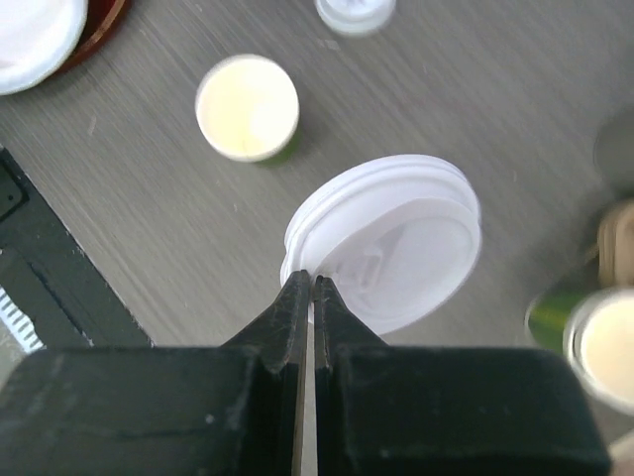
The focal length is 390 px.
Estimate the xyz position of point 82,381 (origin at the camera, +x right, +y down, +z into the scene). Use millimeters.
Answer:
(-20, 12, 32)

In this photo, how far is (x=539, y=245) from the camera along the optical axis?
421 mm

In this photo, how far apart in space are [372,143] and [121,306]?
0.344 metres

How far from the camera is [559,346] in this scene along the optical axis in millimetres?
333

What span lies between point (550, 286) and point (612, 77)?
23.8cm

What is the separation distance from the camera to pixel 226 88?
0.335 metres

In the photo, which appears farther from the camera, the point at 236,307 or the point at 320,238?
the point at 236,307

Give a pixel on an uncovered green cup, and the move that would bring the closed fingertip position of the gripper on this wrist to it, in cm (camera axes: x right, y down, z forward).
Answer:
[248,107], offset (-5.8, -13.0, 18.6)

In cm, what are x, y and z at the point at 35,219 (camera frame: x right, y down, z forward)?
(-33.6, -2.1, 45.5)

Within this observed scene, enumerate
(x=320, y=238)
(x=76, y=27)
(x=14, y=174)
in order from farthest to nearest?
(x=14, y=174) > (x=76, y=27) > (x=320, y=238)

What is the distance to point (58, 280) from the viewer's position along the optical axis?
0.451m

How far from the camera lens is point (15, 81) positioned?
16.52 inches

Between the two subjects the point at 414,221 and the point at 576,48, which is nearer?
the point at 414,221

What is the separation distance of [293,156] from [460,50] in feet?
0.726

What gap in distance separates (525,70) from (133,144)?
0.454 metres

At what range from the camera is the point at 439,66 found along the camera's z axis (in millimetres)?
433

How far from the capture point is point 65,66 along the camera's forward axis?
0.447 metres

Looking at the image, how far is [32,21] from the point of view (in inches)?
17.28
